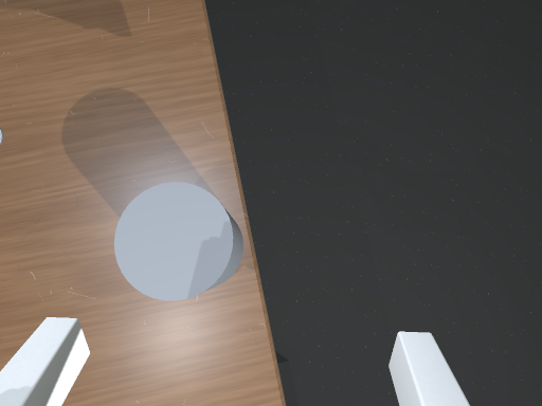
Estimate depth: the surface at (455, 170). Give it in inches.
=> 47 in.
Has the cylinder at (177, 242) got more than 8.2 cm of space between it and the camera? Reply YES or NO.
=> YES.
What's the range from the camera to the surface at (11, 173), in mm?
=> 282 mm.
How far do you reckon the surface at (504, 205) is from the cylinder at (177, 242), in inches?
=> 49 in.
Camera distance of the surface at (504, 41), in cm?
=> 126 cm.
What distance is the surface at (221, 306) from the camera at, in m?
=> 0.27 m.
